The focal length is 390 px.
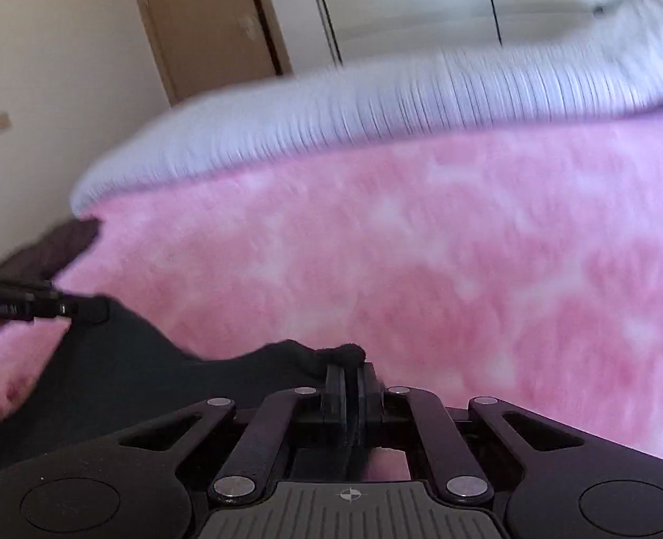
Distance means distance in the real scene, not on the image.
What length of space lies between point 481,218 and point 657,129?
40.7 cm

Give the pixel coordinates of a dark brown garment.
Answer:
(53,249)

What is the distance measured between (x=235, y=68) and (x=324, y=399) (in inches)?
94.27

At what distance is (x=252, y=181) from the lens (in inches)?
26.78

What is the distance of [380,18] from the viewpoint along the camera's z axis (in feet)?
5.788

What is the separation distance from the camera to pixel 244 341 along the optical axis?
305 mm

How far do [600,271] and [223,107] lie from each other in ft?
2.728

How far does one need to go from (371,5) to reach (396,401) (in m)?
2.163

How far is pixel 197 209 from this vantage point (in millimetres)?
640

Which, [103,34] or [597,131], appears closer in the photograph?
[597,131]

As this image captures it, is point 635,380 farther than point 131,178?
No

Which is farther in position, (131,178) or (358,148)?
(131,178)

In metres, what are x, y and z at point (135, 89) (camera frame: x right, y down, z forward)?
(-1.211, -1.098, 2.031)

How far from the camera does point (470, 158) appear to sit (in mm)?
496

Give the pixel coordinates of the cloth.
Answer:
(112, 377)

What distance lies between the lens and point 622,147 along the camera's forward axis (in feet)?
1.347

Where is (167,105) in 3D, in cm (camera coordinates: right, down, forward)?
(-107.8, -106.5, 226.4)

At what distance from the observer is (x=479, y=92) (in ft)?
1.940

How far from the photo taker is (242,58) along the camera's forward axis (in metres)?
2.030
